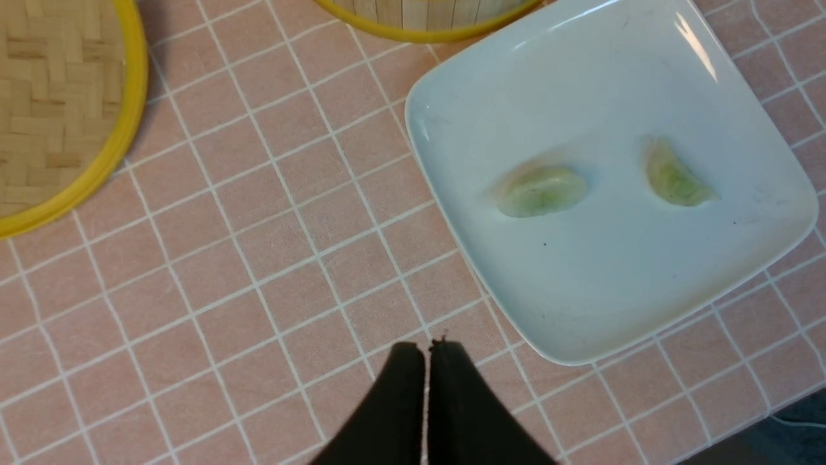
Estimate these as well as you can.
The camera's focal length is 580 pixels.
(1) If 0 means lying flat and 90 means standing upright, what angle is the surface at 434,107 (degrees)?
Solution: 29
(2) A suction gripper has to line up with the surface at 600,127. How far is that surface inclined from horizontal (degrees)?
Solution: 1
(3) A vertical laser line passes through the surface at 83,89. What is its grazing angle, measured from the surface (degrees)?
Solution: 79
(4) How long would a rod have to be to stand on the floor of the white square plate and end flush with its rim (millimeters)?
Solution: 15
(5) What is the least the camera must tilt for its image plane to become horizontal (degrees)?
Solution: 9
